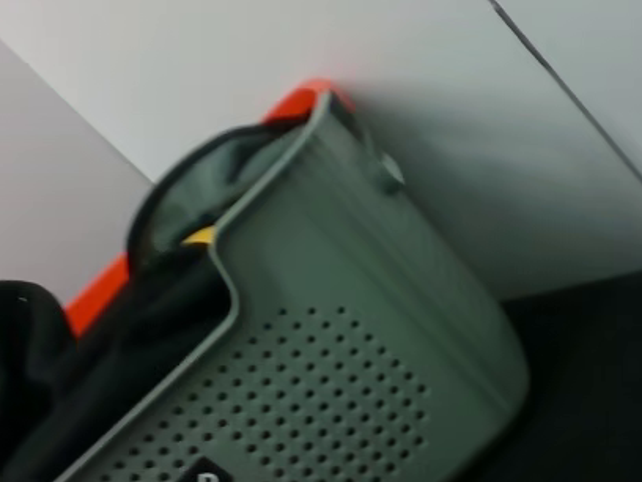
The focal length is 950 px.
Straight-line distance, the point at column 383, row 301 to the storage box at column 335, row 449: 8 centimetres.
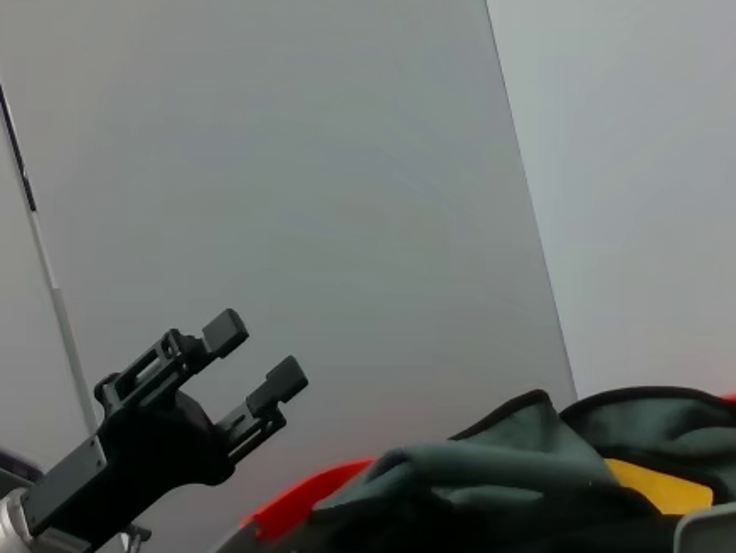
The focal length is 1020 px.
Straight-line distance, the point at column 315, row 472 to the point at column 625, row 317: 26 centimetres.
